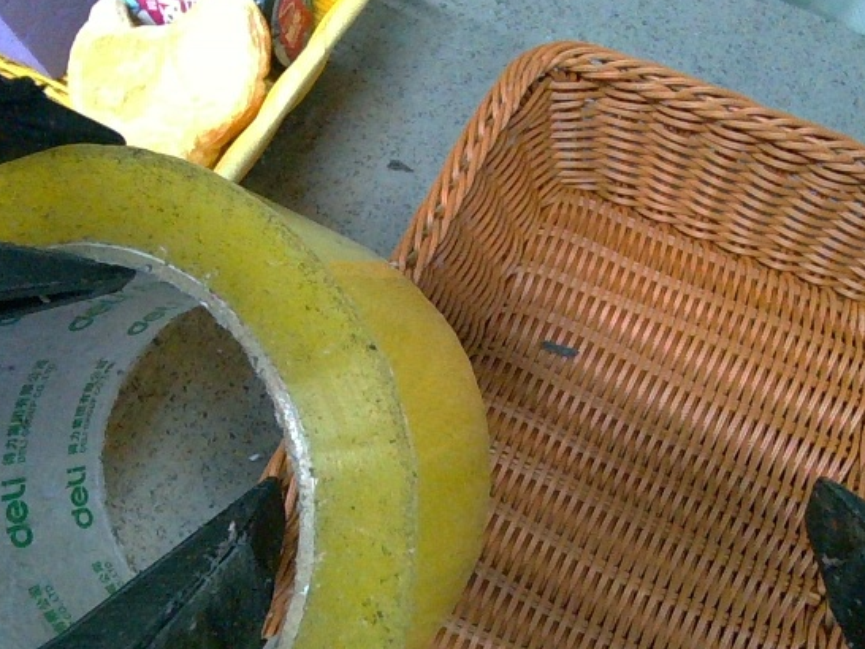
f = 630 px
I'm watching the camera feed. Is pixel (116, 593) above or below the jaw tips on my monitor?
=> below
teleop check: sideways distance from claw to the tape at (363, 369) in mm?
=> 25 left
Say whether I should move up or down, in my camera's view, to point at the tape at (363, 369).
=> up
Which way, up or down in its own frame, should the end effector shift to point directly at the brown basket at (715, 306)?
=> down
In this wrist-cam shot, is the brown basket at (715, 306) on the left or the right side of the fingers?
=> right
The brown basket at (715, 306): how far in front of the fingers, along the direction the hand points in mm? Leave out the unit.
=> 182
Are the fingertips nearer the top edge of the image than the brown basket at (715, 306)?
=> no
